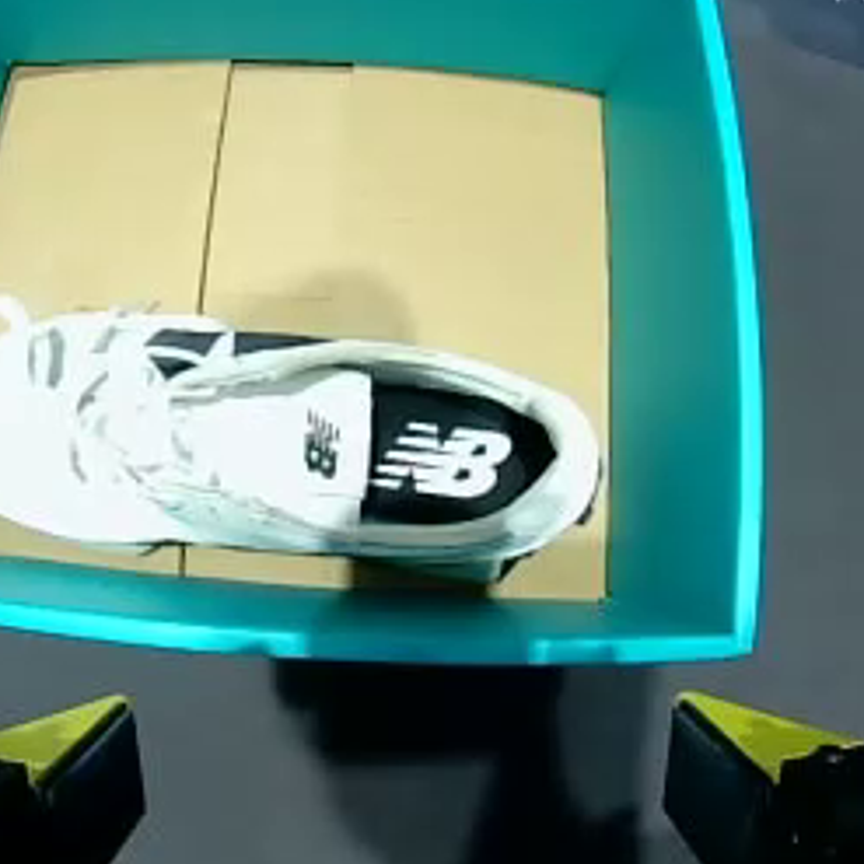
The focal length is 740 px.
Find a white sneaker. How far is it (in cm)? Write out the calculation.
Location: (264, 442)
Edge pixels: (256, 551), (276, 338)
Span in pixels = √((276 − 256)² + (551 − 338)²) = 214 px
Physical span ≈ 7.9 cm
Depth = focal length × physical span / span in pixels = 740 × 7.9 / 214 = 27.3 cm
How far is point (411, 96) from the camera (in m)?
0.38
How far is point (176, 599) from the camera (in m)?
0.27
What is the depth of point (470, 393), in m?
0.29
